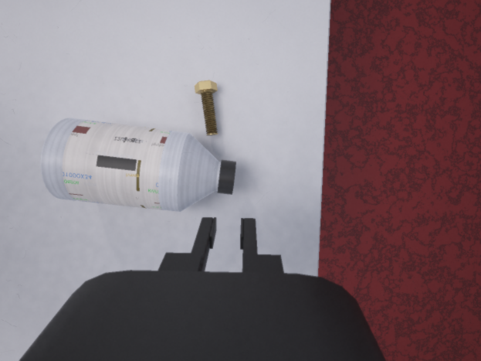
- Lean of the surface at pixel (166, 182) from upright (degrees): 78 deg
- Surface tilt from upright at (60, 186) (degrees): 54 deg
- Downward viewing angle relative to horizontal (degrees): 84 deg
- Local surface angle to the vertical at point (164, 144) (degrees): 51 deg
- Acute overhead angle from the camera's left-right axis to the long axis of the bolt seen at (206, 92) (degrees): 83 deg
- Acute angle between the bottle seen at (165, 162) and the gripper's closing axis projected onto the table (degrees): 6 deg
